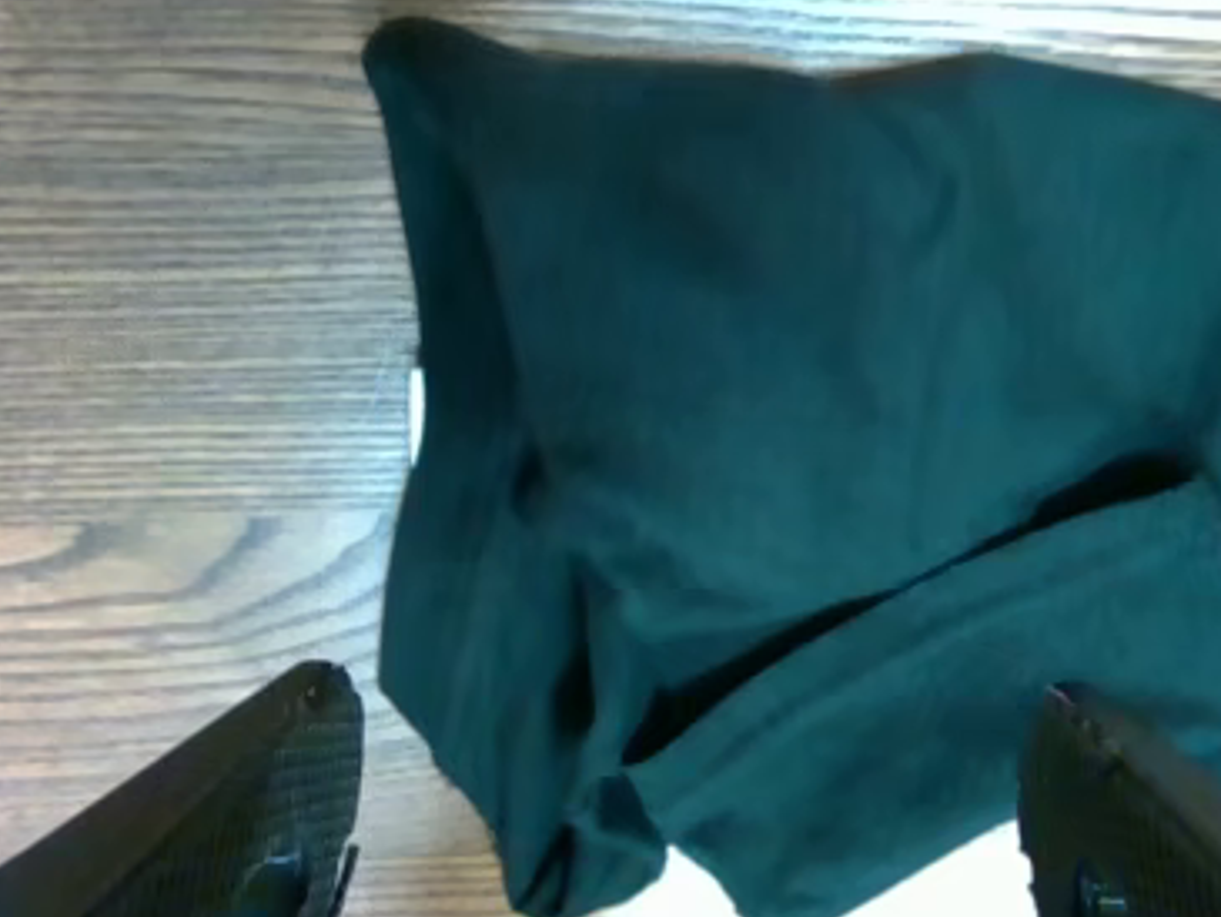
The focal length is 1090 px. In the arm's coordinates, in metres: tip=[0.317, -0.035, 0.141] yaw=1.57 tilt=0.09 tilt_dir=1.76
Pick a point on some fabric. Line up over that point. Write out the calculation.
Fabric: at (998, 379)
Going straight down, the gripper lands at: (634, 205)
Offset right in the picture ≈ 0.085 m
Offset up in the picture ≈ -0.045 m
Picture right, in the arm's axes = (cos(yaw), sin(yaw)) = (cos(1.57), sin(1.57)) = (0.001, 1.000)
Picture up, in the arm's axes = (-sin(yaw), cos(yaw)) = (-1.000, 0.001)
Move = offset right · picture right + offset up · picture up = 0.085 · (0.001, 1.000) + (-0.045) · (-1.000, 0.001) = (0.045, 0.085) m
Goal = tip + move = (0.317, -0.035) + (0.045, 0.085) = (0.362, 0.050) m
Length of the move = √(0.045² + 0.085²) = 0.096 m
Already lined up (within 0.02 m)? 0.096 ≥ 0.02, so no
